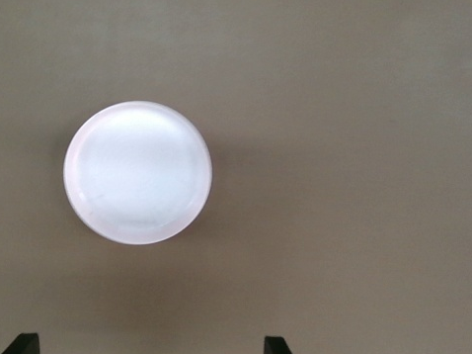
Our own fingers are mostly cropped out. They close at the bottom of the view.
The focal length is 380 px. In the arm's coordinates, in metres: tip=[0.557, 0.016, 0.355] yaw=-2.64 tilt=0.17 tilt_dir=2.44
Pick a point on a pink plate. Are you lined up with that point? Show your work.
Pink plate: at (137, 173)
Where the gripper would land: (151, 178)
Gap right in the picture ≈ -0.018 m
Gap up in the picture ≈ 0.007 m
Picture right, in the arm's axes = (cos(yaw), sin(yaw)) = (cos(-2.64), sin(-2.64)) = (-0.877, -0.481)
Picture up, in the arm's axes = (-sin(yaw), cos(yaw)) = (0.481, -0.877)
Move = gap right · picture right + gap up · picture up = -0.018 · (-0.877, -0.481) + 0.007 · (0.481, -0.877) = (0.019, 0.003) m
Target = tip + move = (0.557, 0.016) + (0.019, 0.003) = (0.576, 0.019) m
Distance to move = √(0.019² + 0.003²) = 0.019 m
Lined up (within 0.02 m)? 0.019 < 0.02, so yes
